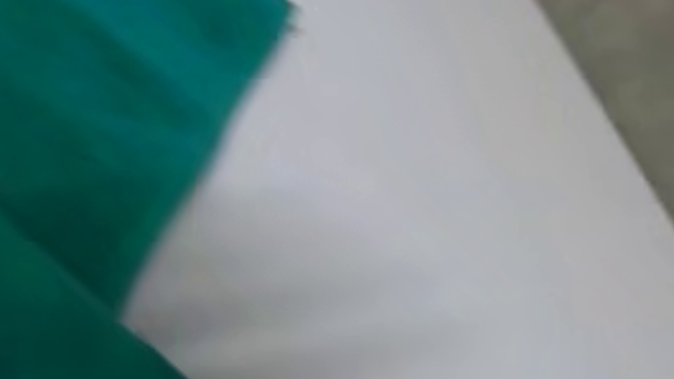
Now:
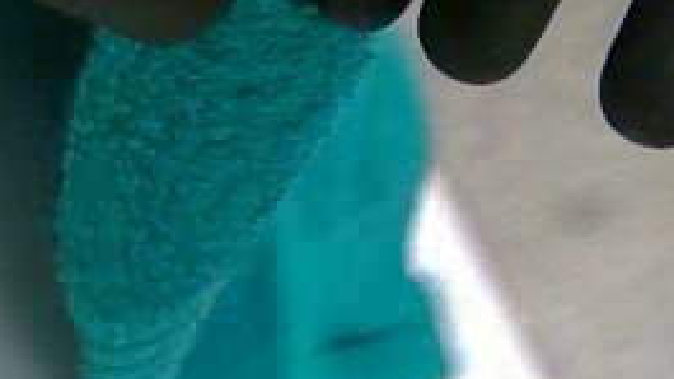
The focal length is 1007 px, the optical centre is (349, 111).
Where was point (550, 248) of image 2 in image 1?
out of view
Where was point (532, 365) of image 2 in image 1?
out of view
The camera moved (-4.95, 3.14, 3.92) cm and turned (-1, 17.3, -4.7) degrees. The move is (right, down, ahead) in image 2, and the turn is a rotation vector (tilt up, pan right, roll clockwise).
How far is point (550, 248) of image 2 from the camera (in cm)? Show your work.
Same point in image 1: out of view, so can't triangulate
Estimated depth: about 60.5 cm
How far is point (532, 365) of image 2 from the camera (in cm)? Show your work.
Same point in image 1: out of view, so can't triangulate
Estimated depth: about 60.5 cm
